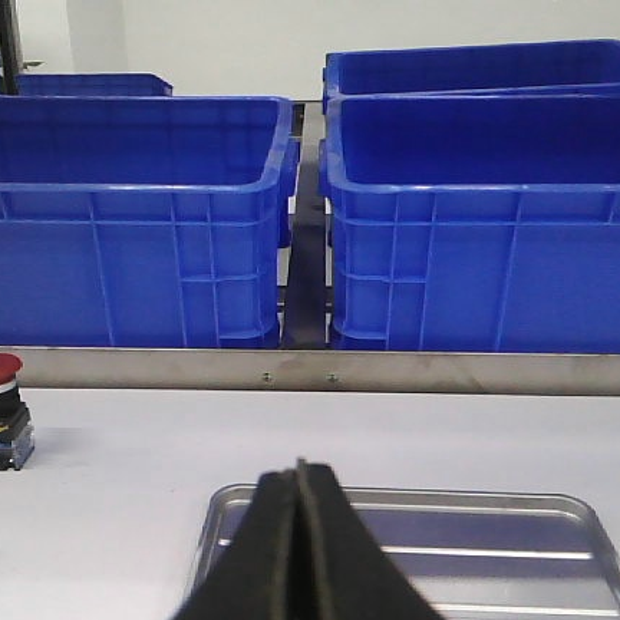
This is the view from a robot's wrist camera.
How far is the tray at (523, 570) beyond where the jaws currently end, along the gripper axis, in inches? 8.9 inches
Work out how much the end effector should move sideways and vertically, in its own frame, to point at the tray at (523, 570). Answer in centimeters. 12.8 centimeters to the right / 19.4 centimeters down
